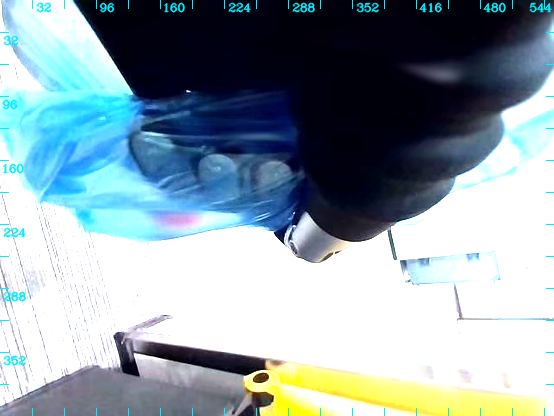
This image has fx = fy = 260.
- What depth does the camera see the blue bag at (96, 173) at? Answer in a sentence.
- Relative to the camera, the blue bag at (96, 173) sits at a depth of 0.116 m.
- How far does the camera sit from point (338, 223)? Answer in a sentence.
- In this image, the depth of point (338, 223) is roughly 0.103 m.
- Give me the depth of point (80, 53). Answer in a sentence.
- The distance from the camera to point (80, 53) is 0.116 m.
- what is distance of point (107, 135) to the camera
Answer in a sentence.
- From where the picture was taken, point (107, 135) is about 0.104 m away.
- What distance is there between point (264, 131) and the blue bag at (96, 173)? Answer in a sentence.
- A straight line from point (264, 131) to the blue bag at (96, 173) would be 0.080 m long.
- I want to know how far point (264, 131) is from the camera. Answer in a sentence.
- Looking through the camera, point (264, 131) is about 0.094 m away.
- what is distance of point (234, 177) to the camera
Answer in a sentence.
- From the lens, point (234, 177) is about 0.106 m away.
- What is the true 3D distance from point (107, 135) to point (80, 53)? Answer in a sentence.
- As the crow flies, point (107, 135) to point (80, 53) is 0.047 m.
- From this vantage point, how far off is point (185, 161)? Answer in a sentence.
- From the viewpoint of this photo, point (185, 161) is 0.106 m away.
